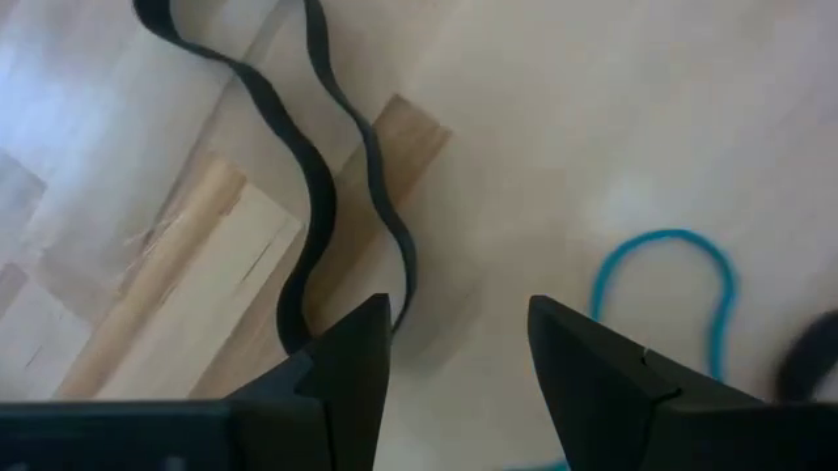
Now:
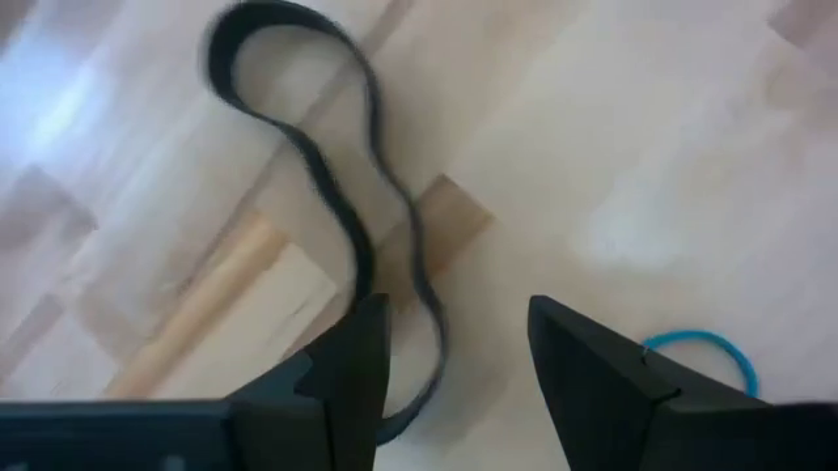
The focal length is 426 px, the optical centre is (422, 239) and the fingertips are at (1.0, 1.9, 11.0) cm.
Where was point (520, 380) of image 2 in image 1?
[493, 302]
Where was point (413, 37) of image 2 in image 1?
out of view
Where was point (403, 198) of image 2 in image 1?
[359, 124]
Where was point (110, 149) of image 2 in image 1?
[50, 105]
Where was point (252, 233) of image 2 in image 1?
[208, 176]
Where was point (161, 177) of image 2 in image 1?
[108, 128]
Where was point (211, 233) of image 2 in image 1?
[168, 182]
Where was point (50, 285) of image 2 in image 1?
[11, 254]
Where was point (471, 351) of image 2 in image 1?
[441, 274]
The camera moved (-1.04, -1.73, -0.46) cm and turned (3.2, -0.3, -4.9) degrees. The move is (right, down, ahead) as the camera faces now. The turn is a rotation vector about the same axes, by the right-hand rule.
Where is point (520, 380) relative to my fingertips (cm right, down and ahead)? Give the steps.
Same point in image 1: (493, 302)
Lens distortion: small
Without the rotation = (493, 302) rotated by (-3.2, 0.3, 4.9) degrees = (489, 333)
Shift in y = 333 − 380 = -47 px
Pixels from centre = 333 − 239 = 94 px
Depth = (focal length × move down − pixels from centre × move ahead) ÷ shift = (426 × (-1.73) − 94 × (-0.46)) ÷ (-47) = (-736.98 − (-43.24)) ÷ (-47) = -693.74 ÷ (-47) = 14.8 cm
Right of the camera = (x − centre x) × depth ÷ focal length = (520 − 422) × 14.8 ÷ 426 = 3.4 cm
Down from the camera = (y − centre y) × depth ÷ focal length = (380 − 239) × 14.8 ÷ 426 = 4.9 cm
From the fingertips = (right, down, depth) − fingertips = (3.4, 4.9, 14.8) − (1.0, 1.9, 11.0) = (2.4, 3.0, 3.8) cm
Between the fingers? no
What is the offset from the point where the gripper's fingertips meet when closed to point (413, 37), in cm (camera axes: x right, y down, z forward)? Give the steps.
Same point in image 1: out of view, so can't triangulate
Estimated depth ≈ 14.0 cm
Right of the camera = (x − centre x) × depth ÷ focal length = (413 − 422) × 14.0 ÷ 426 = -0.3 cm
Down from the camera = (y − centre y) × depth ÷ focal length = (37 − 239) × 14.0 ÷ 426 = -6.6 cm
From the fingertips = (right, down, depth) − fingertips = (-0.3, -6.6, 14.0) − (1.0, 1.9, 11.0) = (-1.3, -8.5, 3.0) cm
Between the fingers? no
